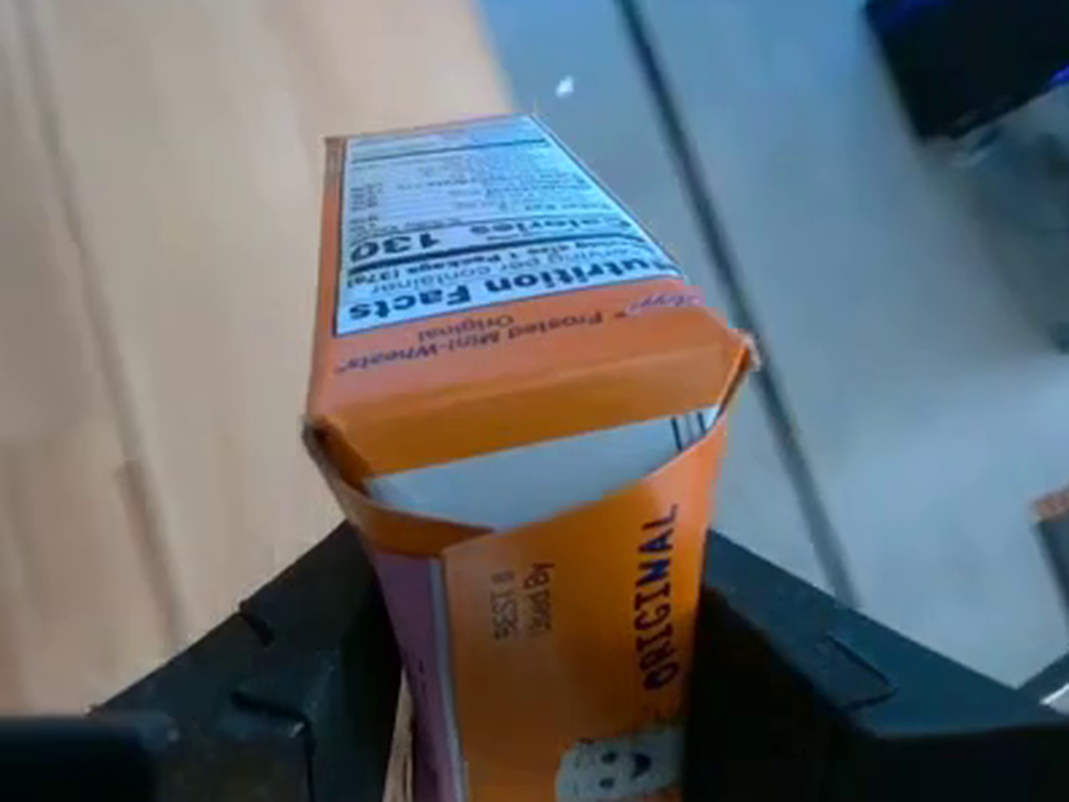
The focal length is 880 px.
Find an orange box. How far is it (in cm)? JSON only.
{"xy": [529, 367], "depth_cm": 6.9}
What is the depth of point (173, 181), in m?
0.472
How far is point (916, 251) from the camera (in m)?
2.365
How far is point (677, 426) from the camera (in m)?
0.069
